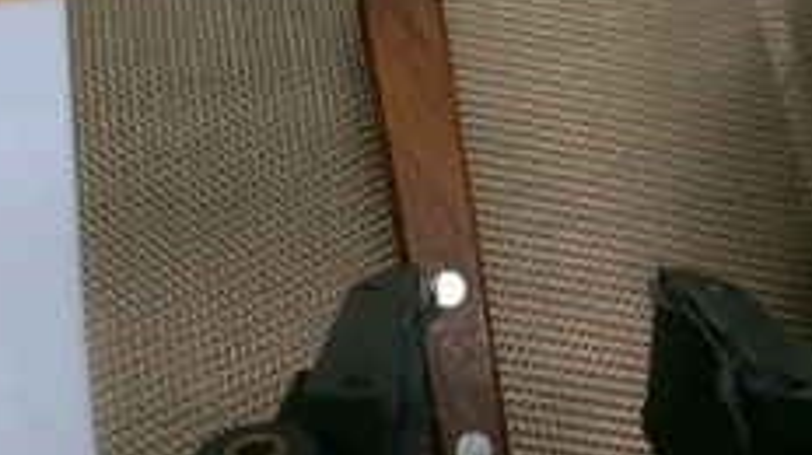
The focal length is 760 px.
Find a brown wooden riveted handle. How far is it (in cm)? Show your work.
Pixel: (404, 19)
Endpoints: (400, 250), (476, 238)
Apparent size = √((476 - 400)² + (250 - 238)²) = 77 px
Physical size ≈ 1.4 cm
Depth = focal length × physical size / apparent size = 760 × 1.4 / 77 = 13.8 cm
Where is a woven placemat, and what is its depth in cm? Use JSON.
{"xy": [666, 19], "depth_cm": 16.1}
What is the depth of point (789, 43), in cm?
16.2
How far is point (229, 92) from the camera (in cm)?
14.9
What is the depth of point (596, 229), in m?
0.149
